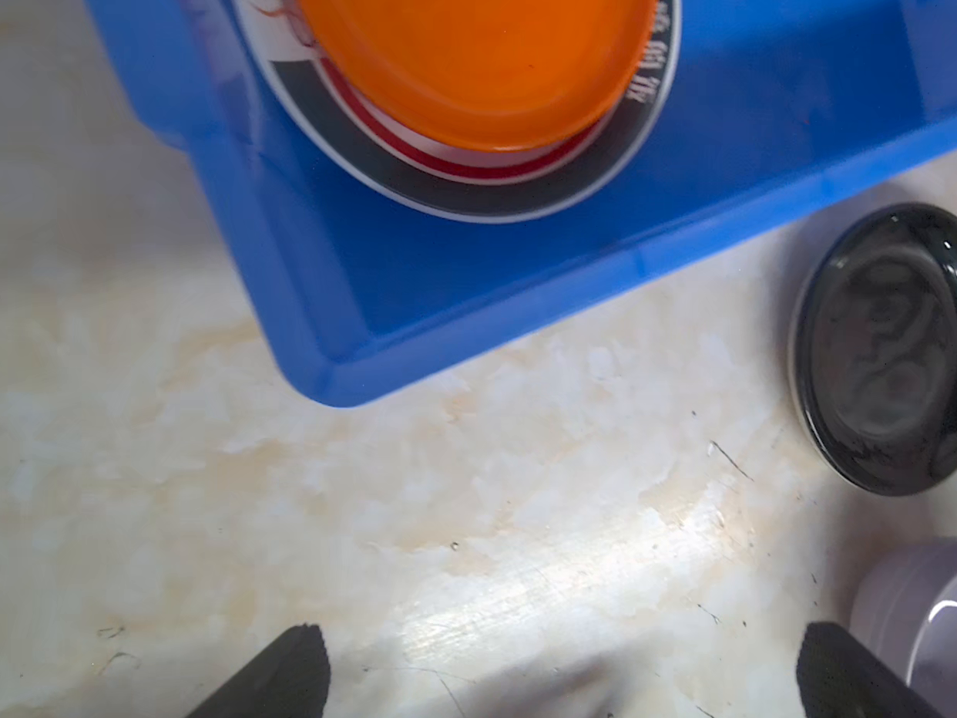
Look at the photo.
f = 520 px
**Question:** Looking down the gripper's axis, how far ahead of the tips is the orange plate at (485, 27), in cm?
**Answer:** The orange plate at (485, 27): 19.1 centimeters.

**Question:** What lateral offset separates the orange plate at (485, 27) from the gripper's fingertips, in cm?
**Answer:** Maybe 2.7 centimeters to the left.

